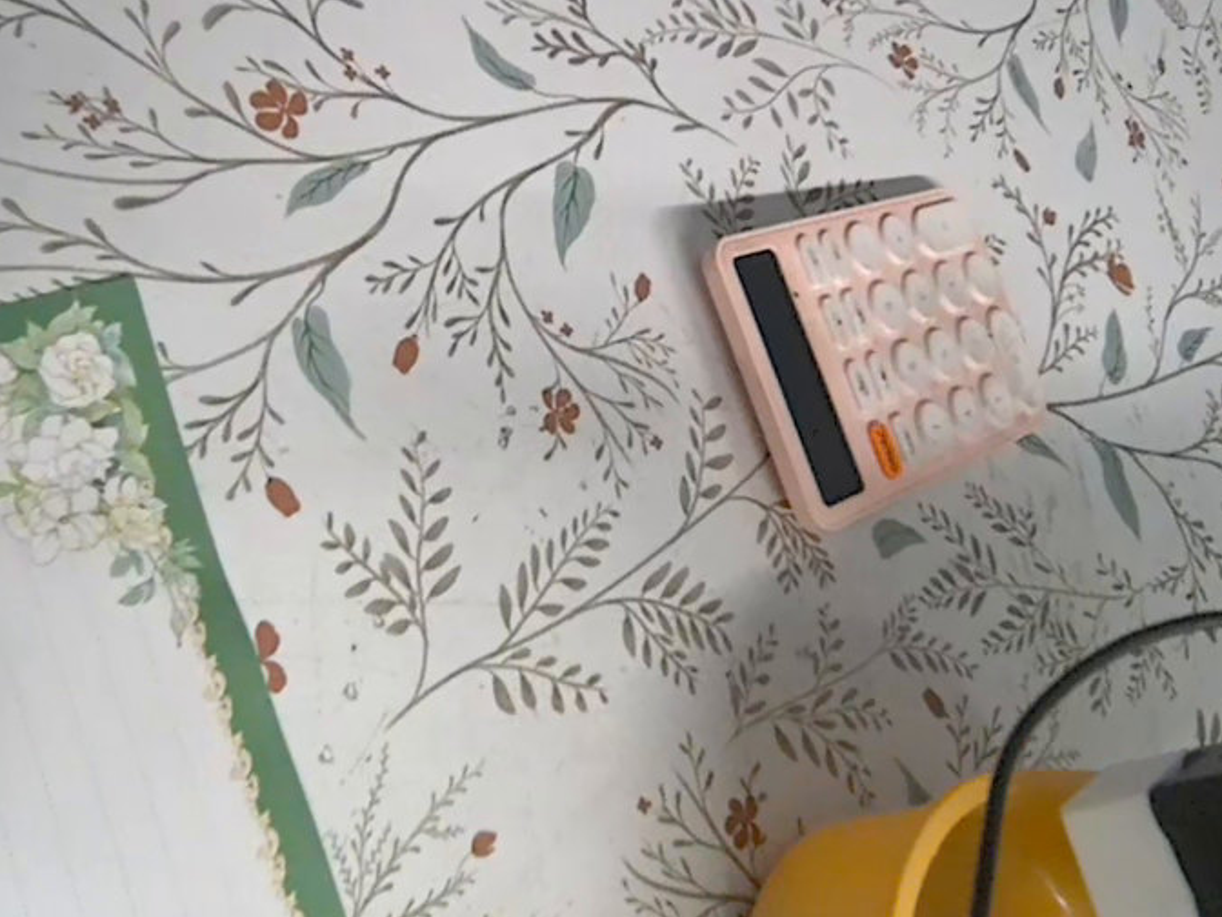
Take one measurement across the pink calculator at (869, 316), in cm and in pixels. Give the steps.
Actual span ≈ 8.5 cm
Edge pixels: (833, 214), (930, 484)
Apparent span = sqrt((930 - 833)^2 + (484 - 214)^2) = 287 px
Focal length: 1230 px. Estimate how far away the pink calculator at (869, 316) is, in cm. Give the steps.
Distance = focal length * actual span / apparent span = 1230 * 8.5 / 287 = 36.4 cm
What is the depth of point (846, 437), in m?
0.365
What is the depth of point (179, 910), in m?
0.249
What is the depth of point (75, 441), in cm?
26.7
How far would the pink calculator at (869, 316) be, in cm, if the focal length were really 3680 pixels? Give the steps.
Distance = focal length * actual span / apparent span = 3680 * 8.5 / 287 = 109.0 cm
